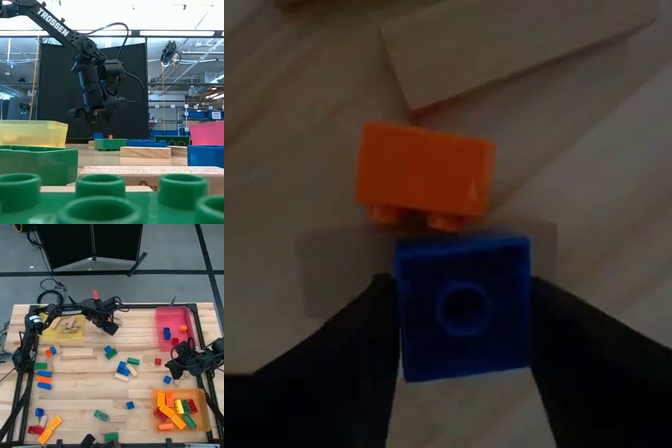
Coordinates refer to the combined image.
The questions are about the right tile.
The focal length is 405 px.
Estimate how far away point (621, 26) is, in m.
0.11
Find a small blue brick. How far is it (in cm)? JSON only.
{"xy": [462, 305], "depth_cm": 9.8}
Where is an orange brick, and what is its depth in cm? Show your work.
Pixel: (423, 174)
Edge pixels: (357, 170), (489, 187)
Span in pixels = sqrt((489 - 357)^2 + (187 - 170)^2) = 133 px
Real span: about 3.1 cm
Distance from the camera = focal length * real span / span in pixels = 405 * 3.1 / 133 = 9.4 cm
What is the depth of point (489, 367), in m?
0.10
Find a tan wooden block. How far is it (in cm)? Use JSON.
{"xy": [508, 45], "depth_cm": 10.7}
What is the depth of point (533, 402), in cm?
13.7
